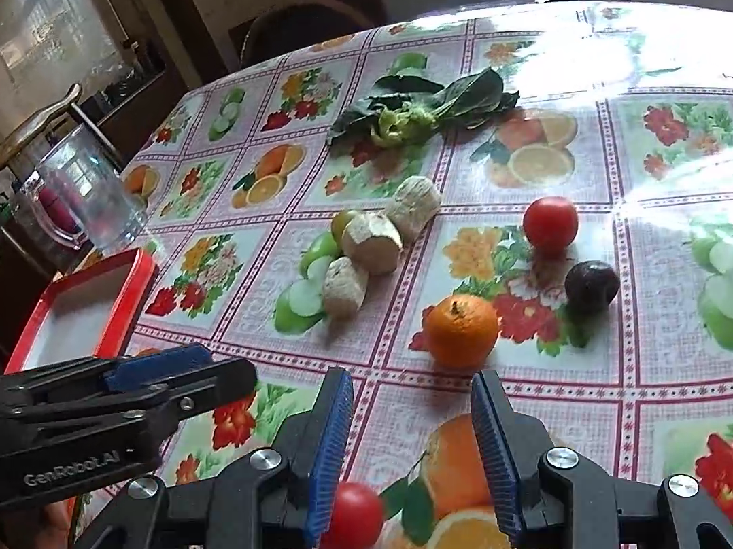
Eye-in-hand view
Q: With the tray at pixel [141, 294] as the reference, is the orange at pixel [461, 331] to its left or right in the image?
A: Right.
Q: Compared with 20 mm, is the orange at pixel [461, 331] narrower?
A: Nope.
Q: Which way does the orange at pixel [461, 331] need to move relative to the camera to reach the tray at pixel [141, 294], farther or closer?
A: Farther.
